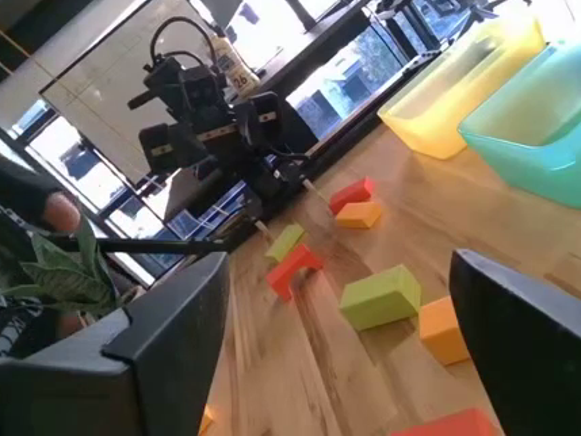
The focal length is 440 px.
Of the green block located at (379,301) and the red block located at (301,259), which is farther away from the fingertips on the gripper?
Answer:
the red block
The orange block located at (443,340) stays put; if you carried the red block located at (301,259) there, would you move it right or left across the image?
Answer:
right
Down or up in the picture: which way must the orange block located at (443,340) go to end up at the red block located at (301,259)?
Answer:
up
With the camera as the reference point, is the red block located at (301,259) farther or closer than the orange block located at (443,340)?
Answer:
farther
